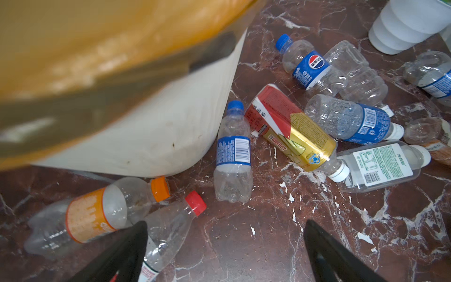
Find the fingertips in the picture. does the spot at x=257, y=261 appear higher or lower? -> lower
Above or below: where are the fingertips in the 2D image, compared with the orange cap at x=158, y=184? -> below
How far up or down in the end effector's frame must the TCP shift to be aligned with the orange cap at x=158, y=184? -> down: 6.1 cm
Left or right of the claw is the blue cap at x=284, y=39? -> right
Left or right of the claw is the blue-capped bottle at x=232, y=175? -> right
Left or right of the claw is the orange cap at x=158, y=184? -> left
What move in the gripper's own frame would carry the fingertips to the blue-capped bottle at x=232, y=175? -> right: 1.3 cm / down: 5.2 cm / forward: 11.5 cm
